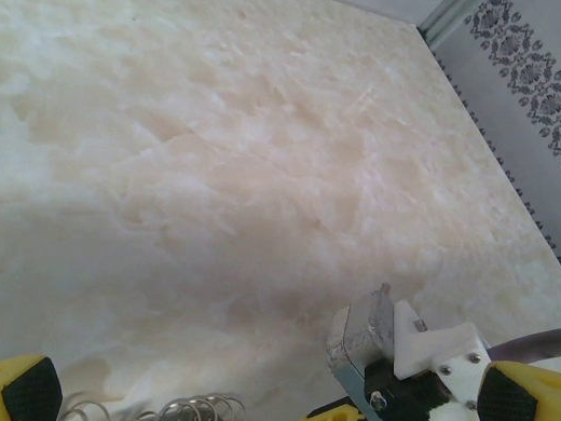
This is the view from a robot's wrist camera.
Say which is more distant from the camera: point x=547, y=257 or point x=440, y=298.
Point x=547, y=257

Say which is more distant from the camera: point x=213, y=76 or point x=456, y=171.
Point x=456, y=171

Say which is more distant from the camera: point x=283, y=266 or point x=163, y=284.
Point x=283, y=266

